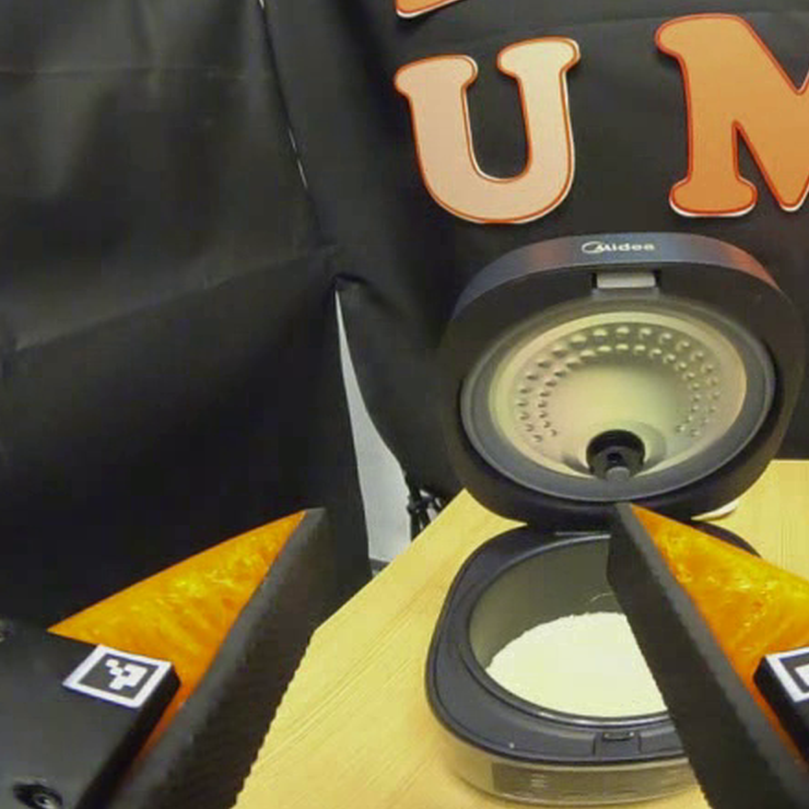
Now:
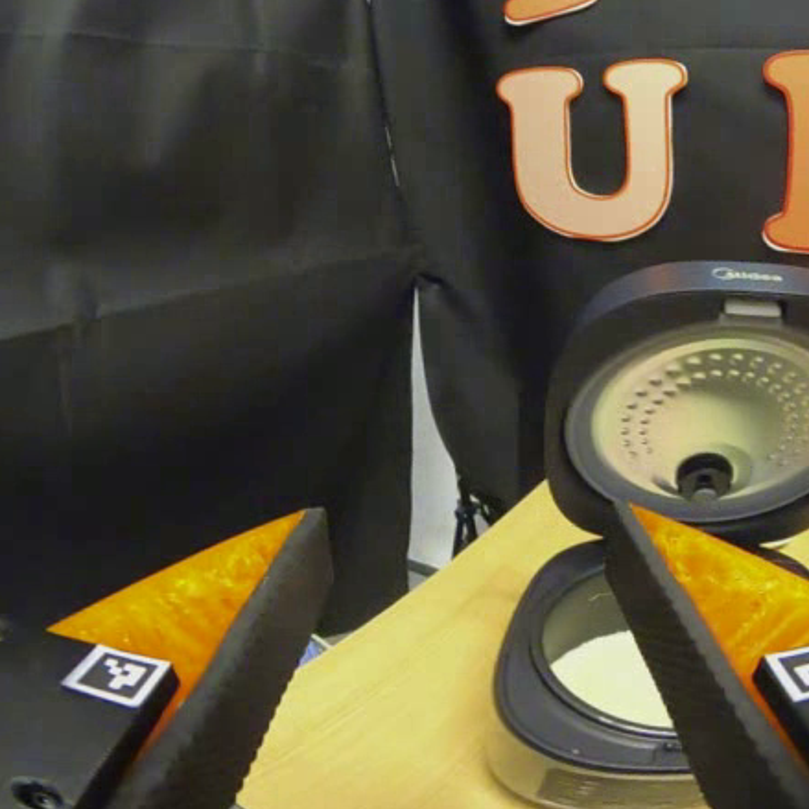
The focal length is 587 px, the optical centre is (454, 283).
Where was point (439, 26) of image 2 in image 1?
[334, 26]
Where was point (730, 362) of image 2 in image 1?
[616, 336]
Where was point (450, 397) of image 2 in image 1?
[384, 393]
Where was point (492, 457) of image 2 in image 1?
[434, 450]
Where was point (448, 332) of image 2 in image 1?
[374, 329]
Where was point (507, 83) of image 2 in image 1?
[404, 76]
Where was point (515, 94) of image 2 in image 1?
[412, 86]
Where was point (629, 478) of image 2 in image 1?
[539, 461]
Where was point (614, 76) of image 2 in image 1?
[507, 59]
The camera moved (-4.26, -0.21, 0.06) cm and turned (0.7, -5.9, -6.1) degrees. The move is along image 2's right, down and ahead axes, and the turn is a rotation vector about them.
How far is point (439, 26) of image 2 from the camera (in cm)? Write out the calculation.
Same point in image 1: (334, 26)
Lens distortion: too large to triangulate
Estimated depth ≈ 112.0 cm
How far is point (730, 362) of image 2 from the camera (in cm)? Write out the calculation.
Same point in image 1: (616, 336)
Lens distortion: too large to triangulate
Estimated depth ≈ 33.6 cm
